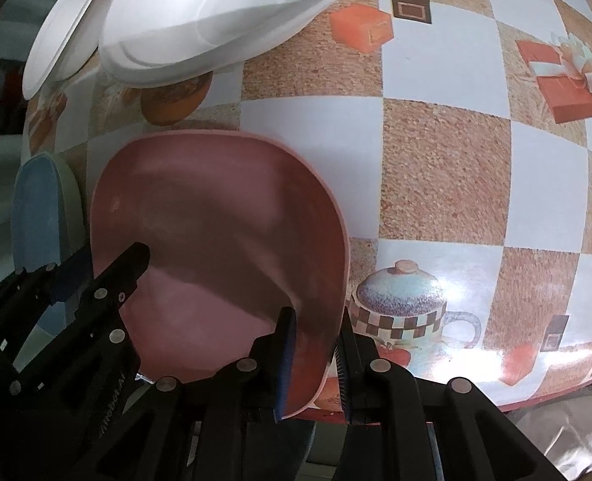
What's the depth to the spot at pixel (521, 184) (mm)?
95
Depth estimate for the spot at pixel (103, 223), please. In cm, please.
14.5
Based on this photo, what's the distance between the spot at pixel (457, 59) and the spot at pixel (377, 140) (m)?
0.067
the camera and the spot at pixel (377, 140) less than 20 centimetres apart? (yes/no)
Yes.
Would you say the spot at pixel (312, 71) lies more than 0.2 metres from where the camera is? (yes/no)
No.
